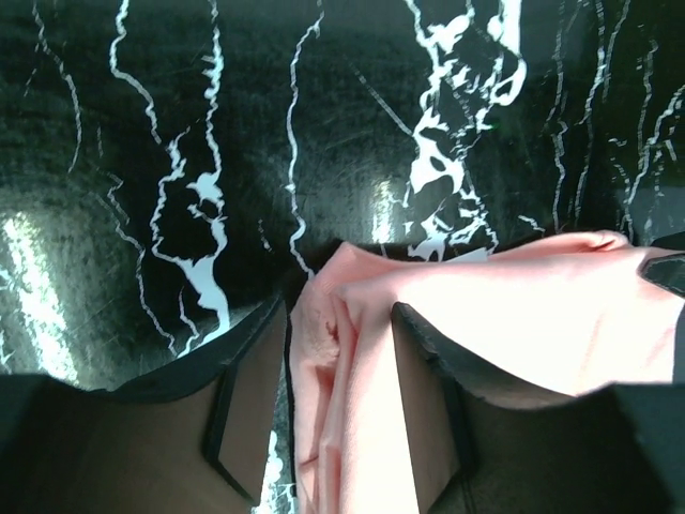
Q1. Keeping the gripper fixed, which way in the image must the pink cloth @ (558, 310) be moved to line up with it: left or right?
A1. Left

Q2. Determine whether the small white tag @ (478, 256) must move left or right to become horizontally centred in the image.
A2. Left

